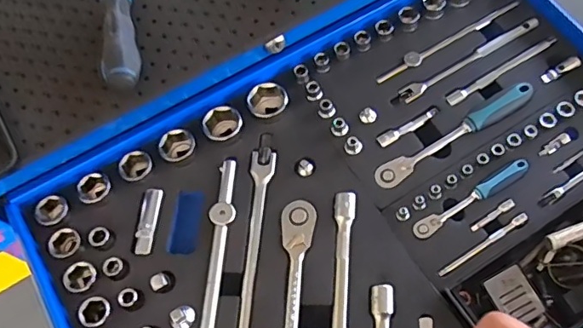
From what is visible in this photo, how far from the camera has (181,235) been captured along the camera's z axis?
0.51m

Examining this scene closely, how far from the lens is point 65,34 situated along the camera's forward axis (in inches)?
21.26

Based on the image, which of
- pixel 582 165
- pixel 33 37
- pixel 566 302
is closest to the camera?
pixel 566 302

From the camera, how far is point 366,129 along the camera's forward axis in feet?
1.75

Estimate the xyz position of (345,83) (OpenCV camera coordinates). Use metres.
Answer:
(0.060, -0.085, 0.562)

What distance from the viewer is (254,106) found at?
22.61 inches

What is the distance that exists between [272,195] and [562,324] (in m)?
0.29

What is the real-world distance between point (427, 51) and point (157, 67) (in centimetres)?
28.1

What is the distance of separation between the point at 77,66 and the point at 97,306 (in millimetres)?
219

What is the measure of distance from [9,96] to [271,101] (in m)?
0.24

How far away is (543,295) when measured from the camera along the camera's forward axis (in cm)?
44.9

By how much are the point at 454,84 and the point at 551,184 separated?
14.5cm

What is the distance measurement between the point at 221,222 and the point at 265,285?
7.4 centimetres

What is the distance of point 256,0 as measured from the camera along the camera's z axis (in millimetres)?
524

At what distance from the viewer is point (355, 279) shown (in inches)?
18.38

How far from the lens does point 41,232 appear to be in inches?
21.02

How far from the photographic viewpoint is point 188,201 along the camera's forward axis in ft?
1.73

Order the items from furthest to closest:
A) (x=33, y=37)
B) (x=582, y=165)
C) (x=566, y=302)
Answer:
(x=33, y=37) > (x=582, y=165) > (x=566, y=302)

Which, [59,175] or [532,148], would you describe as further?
[59,175]

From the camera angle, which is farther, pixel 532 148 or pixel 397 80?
pixel 397 80

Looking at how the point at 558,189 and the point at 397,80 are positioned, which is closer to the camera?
the point at 558,189

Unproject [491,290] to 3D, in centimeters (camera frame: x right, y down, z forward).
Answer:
(18.1, 11.5, 44.7)

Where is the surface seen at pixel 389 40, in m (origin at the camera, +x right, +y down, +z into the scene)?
(0.111, -0.138, 0.584)
